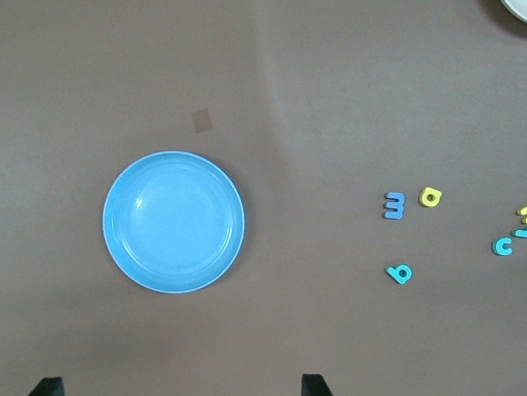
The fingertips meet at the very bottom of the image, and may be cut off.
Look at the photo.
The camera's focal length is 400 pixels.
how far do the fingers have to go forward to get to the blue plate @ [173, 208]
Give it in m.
~0.413m

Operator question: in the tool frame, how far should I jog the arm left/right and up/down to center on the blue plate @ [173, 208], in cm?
left by 4.3cm, up by 5.8cm

